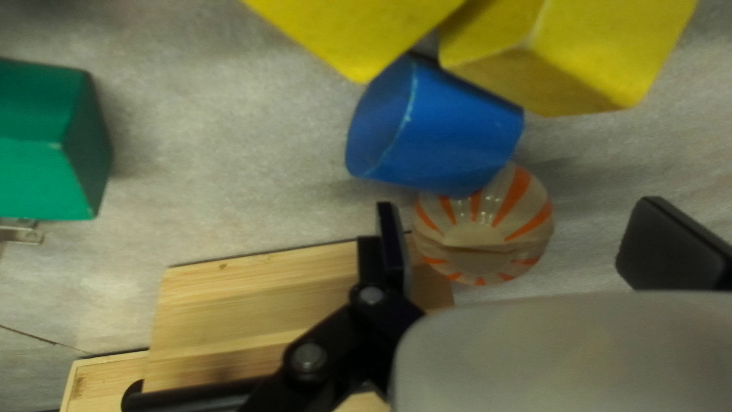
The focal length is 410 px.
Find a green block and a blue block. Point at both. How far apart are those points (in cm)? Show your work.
Green block: pixel (54, 140), depth ≈ 10.3 cm
Blue block: pixel (435, 131), depth ≈ 11.3 cm
Gap in the image plane ≈ 9.7 cm
Depth gap = 11.3 − 10.3 = 1.0 cm
Straight-line distance = √(gap in the image plane² + depth gap²) = √(9.7² + 1.0²) = 9.8 cm
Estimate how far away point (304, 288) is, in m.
0.211
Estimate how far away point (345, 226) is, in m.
0.213
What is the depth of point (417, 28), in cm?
7.8
